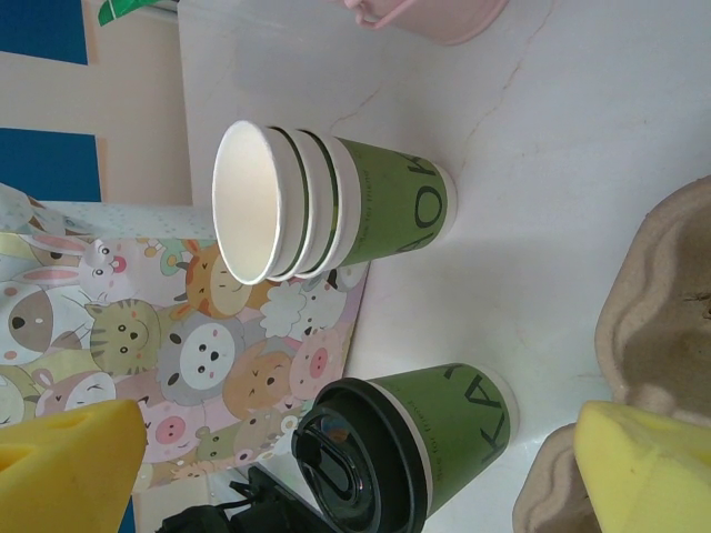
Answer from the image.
fingertip-to-cup carrier distance: 139 millimeters
the takeout coffee depth along approach from fingertips: 76 millimeters
the takeout coffee L/R of the gripper: Right
lateral correction for the bag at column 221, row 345: Left
forward gap from the gripper tips along the approach axis to the bag: 183 millimeters
the takeout coffee vertical alignment error from the gripper's centerline, hand camera: 94 millimeters down
